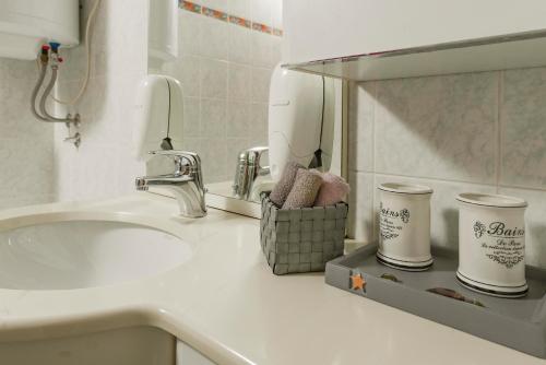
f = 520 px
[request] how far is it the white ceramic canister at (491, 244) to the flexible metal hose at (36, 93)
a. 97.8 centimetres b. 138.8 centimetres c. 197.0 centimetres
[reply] b
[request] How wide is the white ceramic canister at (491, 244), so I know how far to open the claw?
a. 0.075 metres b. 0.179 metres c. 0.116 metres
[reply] a
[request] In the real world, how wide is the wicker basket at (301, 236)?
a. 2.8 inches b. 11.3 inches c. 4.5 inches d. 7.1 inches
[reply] c
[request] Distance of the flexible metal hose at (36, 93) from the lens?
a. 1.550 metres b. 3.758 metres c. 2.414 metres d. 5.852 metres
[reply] a
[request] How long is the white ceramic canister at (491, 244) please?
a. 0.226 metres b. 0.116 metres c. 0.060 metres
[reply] b
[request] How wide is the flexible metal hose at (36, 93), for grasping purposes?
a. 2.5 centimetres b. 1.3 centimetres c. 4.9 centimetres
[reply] b
